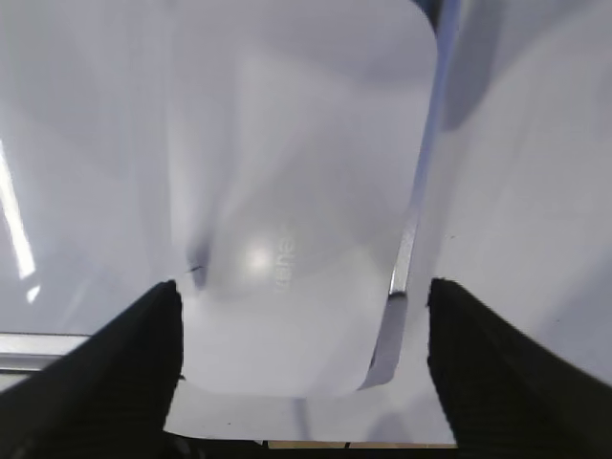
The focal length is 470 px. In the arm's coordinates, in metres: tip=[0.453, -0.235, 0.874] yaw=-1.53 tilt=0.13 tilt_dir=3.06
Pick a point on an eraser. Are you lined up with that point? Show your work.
Eraser: at (306, 191)
Spot straight below the gripper: (303, 274)
Gap right in the image ≈ 0.000 m
Gap up in the image ≈ 0.026 m
Image right, in the arm's axes = (cos(yaw), sin(yaw)) = (cos(-1.53), sin(-1.53)) = (0.041, -0.999)
Image up, in the arm's axes = (-sin(yaw), cos(yaw)) = (0.999, 0.041)
Move = gap right × image right + gap up × image up = 0.000 × (0.041, -0.999) + 0.026 × (0.999, 0.041) = (0.026, 0.001) m
Goal = tip + move = (0.453, -0.235) + (0.026, 0.001) = (0.479, -0.234) m
Distance to move = √(0.026² + 0.001²) = 0.026 m
Lined up (within 0.02 m)? 0.026 ≥ 0.02, so no
